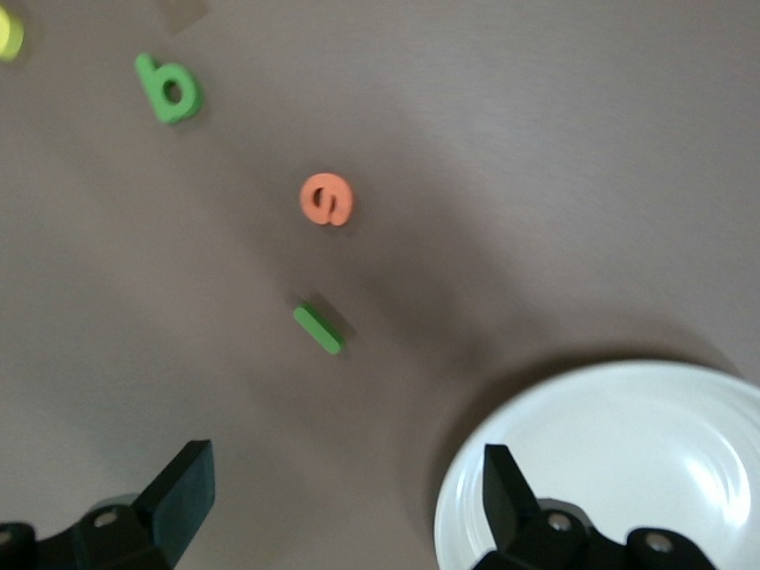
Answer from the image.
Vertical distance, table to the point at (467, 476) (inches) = 0.6
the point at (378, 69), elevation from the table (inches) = 0.0
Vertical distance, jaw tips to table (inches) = 3.6
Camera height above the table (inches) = 9.2
